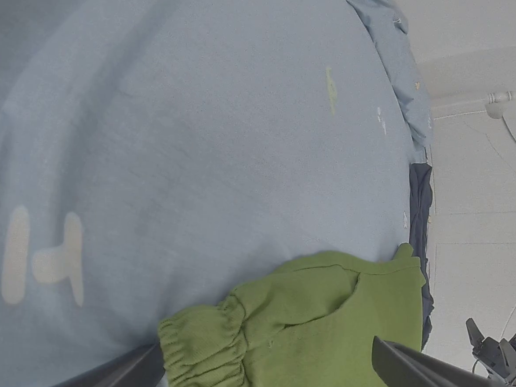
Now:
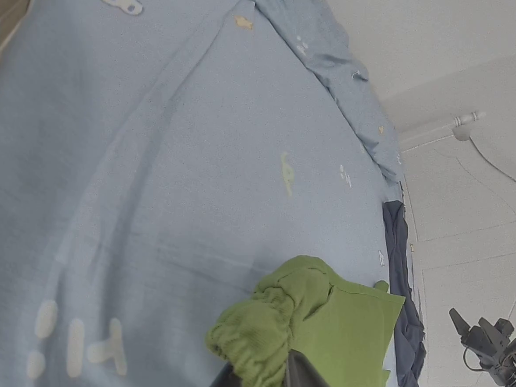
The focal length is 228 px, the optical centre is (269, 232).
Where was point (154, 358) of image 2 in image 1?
[133, 287]
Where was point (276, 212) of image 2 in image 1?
[314, 127]
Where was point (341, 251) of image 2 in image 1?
[373, 198]
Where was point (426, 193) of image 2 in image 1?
[450, 166]
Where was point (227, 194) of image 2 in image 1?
[259, 84]
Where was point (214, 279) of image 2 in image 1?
[233, 184]
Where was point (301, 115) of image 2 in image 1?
[342, 40]
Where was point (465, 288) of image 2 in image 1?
[477, 269]
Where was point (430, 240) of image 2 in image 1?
[448, 214]
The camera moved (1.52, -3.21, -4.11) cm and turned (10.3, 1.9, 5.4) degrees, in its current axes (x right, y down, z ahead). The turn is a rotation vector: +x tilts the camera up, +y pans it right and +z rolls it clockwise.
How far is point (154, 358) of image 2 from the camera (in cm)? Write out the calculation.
In image 1: (133, 287)
Lens distortion: too large to triangulate
Estimated depth ~ 10.3 cm
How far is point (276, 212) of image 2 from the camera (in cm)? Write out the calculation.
In image 1: (314, 127)
Lens distortion: too large to triangulate
Estimated depth ~ 21.3 cm
